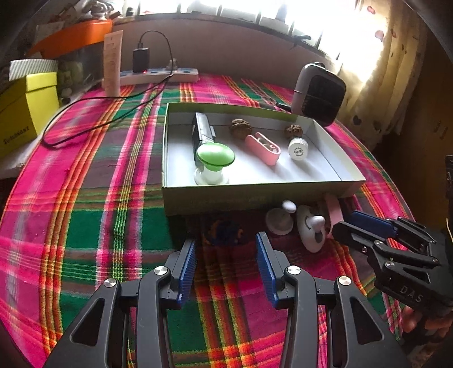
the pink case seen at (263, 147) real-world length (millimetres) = 47
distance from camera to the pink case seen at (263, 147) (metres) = 0.196
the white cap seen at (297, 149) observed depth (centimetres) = 21.0
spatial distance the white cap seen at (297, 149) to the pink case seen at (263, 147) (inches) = 2.1
